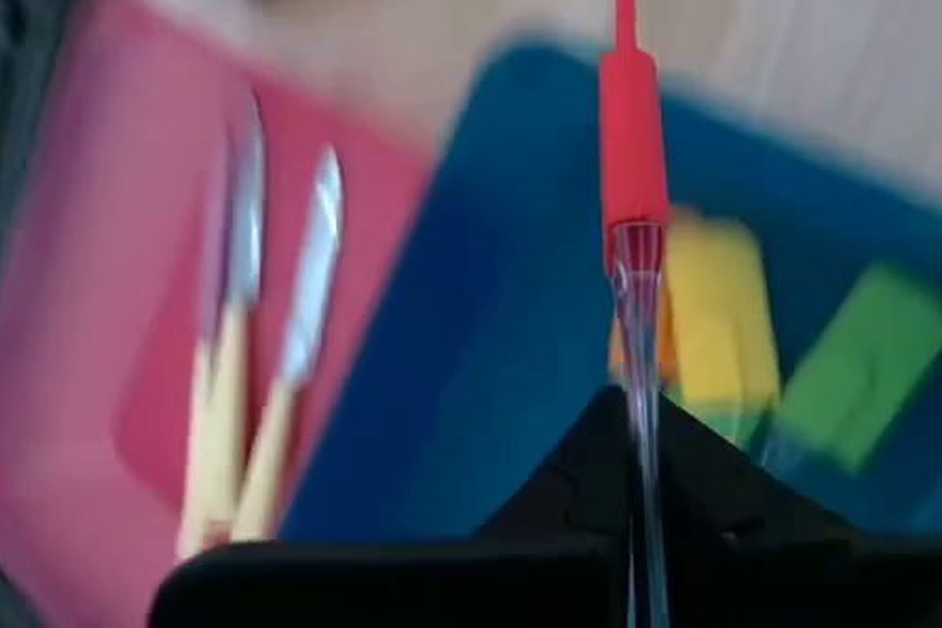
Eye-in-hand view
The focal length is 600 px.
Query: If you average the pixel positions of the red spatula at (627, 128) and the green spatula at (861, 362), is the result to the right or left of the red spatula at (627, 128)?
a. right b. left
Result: a.
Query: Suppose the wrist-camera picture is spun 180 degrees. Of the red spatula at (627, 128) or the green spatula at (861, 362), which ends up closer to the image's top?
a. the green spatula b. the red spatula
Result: a.
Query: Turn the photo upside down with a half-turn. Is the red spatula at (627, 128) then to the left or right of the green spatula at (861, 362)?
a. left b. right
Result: b.
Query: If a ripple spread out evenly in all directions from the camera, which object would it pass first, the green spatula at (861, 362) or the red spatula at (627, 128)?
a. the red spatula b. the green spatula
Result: a.
